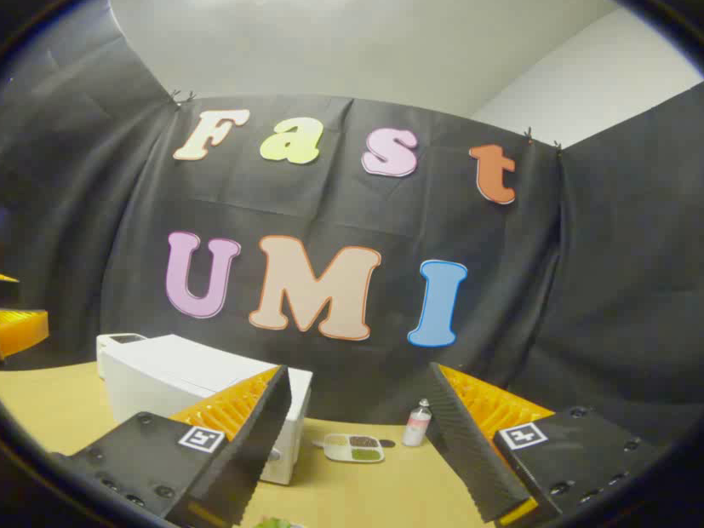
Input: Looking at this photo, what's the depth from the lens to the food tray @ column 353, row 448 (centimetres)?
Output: 58.4 cm.
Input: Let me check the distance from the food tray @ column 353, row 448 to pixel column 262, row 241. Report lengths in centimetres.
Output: 74.6 cm.
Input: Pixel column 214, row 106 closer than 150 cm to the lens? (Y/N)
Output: Y.
